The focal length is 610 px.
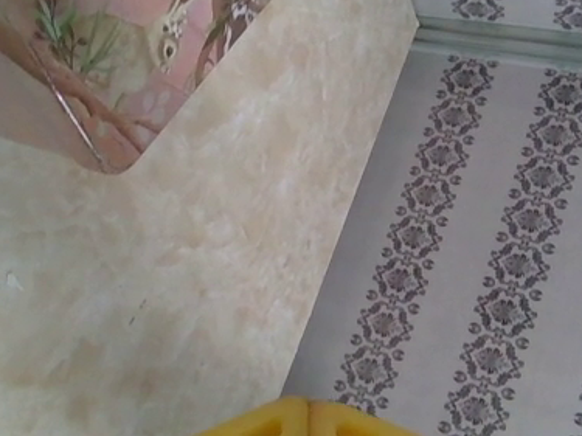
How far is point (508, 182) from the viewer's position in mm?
776

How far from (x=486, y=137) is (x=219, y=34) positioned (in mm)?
592

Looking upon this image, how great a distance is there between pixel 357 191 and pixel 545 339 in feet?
0.959

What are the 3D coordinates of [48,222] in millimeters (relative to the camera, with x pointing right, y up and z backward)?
(-135, -2, -341)

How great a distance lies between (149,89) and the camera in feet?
0.848

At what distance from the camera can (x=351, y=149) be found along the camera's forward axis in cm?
71.7

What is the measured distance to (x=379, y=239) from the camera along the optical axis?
0.807 metres

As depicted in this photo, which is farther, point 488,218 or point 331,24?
point 488,218

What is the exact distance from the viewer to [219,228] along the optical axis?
0.502 meters

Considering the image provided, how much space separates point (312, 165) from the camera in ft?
2.074

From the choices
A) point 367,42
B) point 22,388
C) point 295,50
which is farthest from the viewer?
point 367,42

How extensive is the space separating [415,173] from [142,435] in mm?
502

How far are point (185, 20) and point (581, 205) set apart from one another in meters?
0.618

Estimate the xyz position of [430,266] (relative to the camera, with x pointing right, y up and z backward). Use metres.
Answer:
(0.177, -0.061, -0.774)

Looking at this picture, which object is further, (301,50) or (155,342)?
(301,50)

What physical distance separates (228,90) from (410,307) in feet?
1.362

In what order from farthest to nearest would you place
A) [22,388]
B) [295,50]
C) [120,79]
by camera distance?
[295,50]
[22,388]
[120,79]

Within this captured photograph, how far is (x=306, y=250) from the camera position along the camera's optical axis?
2.215 feet

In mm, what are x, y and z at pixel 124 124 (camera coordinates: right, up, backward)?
(-68, 38, -250)

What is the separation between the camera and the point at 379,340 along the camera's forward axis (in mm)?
763

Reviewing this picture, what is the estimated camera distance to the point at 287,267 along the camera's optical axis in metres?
0.639

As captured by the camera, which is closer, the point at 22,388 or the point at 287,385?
the point at 22,388

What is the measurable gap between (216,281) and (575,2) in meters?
0.559
